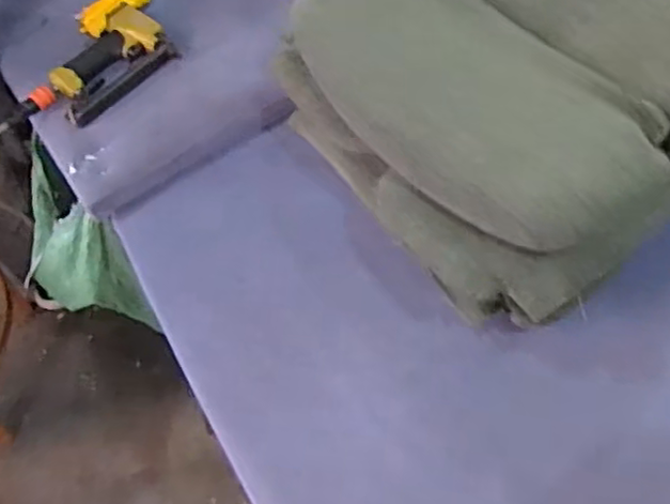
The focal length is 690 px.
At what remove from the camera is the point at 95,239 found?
3.532 ft

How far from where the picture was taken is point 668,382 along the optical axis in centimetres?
73.6

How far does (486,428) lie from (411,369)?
9.5 centimetres

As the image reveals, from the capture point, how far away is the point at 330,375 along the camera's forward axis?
0.778m

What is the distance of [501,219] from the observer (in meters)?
0.639

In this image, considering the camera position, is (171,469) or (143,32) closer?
(143,32)

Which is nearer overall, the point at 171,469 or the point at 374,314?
the point at 374,314

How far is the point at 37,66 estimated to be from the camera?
3.491 ft

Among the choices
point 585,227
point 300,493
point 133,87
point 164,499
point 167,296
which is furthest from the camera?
point 164,499

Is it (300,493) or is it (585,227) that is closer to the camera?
(585,227)

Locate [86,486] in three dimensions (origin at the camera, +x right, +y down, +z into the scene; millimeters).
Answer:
(-521, 475, 1510)

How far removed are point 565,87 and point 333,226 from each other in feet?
0.968

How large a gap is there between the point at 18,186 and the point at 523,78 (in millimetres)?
901

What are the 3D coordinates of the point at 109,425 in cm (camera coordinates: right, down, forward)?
(-49.1, 36.5, 155.4)

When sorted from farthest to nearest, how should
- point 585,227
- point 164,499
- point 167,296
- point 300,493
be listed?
point 164,499 → point 167,296 → point 300,493 → point 585,227

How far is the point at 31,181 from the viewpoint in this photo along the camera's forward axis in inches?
45.81

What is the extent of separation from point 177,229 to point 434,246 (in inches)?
12.25

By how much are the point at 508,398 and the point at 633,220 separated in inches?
8.45

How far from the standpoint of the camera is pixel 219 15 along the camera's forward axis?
100.6 centimetres

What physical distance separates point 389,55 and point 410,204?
175mm

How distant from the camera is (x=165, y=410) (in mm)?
1542

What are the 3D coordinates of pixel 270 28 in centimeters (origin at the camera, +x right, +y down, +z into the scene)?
(-10.0, -34.6, 103.0)

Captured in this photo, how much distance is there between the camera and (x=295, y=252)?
0.800m
